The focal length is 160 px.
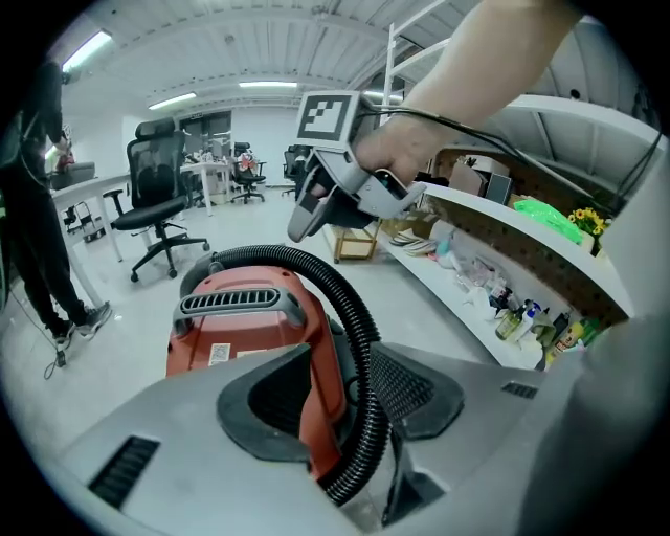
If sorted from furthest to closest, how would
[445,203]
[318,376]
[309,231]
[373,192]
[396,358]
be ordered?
[445,203] → [309,231] → [373,192] → [318,376] → [396,358]

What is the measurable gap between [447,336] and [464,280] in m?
0.289

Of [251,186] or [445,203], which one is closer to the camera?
[445,203]

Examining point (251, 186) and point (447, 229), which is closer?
point (447, 229)

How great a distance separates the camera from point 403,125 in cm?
13.0

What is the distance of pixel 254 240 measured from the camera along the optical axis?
1316 millimetres

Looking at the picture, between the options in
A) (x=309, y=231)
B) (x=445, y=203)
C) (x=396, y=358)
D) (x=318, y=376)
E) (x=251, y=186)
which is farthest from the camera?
(x=251, y=186)

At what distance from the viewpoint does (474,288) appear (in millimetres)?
577

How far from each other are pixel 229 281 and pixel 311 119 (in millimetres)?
223

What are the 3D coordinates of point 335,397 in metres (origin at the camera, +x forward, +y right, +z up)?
(0.133, -0.004, -0.132)

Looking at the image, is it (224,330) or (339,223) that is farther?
(339,223)

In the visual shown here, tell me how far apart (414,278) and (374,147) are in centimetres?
102.6

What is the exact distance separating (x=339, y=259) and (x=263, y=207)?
1996mm

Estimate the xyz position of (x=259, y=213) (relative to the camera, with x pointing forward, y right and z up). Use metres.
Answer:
(2.085, -1.157, 0.777)

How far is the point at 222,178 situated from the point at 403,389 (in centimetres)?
387.5

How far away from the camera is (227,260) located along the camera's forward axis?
0.248 m

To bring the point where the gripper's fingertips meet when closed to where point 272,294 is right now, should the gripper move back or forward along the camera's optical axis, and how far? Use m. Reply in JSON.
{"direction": "forward", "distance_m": 0.045}

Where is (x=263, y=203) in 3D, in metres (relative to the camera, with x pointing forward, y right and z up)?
(2.630, -1.390, 1.158)

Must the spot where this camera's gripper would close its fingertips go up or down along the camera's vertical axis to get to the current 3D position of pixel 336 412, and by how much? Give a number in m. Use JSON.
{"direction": "down", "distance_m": 0.089}

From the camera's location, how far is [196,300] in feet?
0.448

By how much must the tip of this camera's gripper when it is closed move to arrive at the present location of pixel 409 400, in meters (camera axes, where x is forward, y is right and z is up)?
(-0.052, 0.025, -0.010)

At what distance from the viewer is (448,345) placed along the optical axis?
59.9cm

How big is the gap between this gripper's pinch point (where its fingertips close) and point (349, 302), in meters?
0.088

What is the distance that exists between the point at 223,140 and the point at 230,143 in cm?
24.4

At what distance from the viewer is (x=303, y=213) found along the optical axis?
0.608 ft

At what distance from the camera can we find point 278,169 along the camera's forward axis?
4259mm

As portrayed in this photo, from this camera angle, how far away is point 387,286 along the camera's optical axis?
942 millimetres
